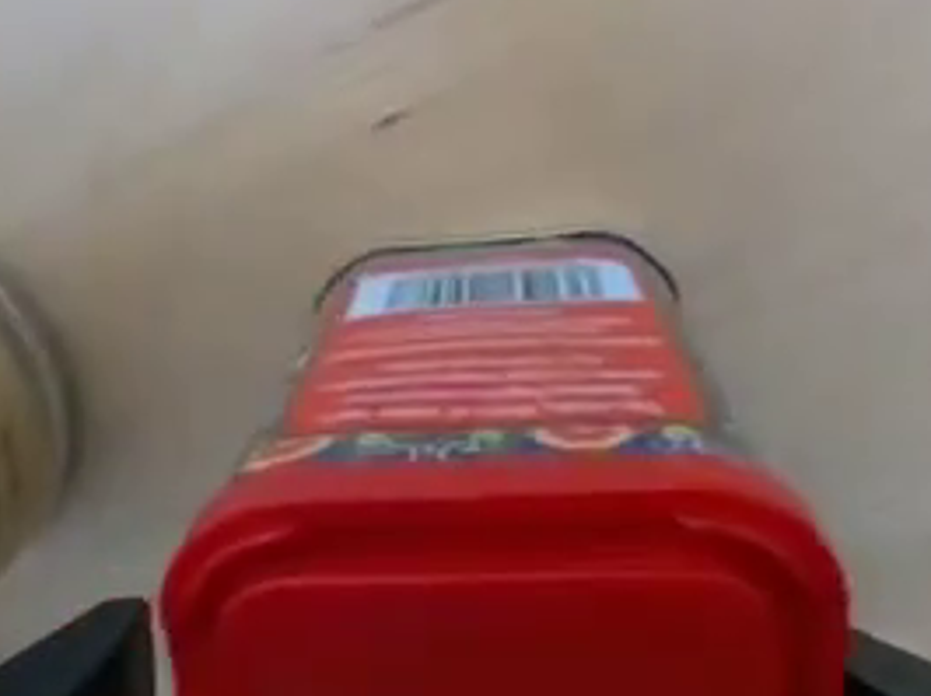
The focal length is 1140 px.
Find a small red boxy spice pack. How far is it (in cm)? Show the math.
Location: (509, 599)
Endpoints: (173, 655), (841, 655)
Span in pixels = 841 - 173 = 668 px
Physical span ≈ 4.6 cm
Depth = focal length · physical span / span in pixels = 1140 · 4.6 / 668 = 7.9 cm
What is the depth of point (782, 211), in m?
0.14
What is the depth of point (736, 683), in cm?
7.6
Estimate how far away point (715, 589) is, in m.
0.07
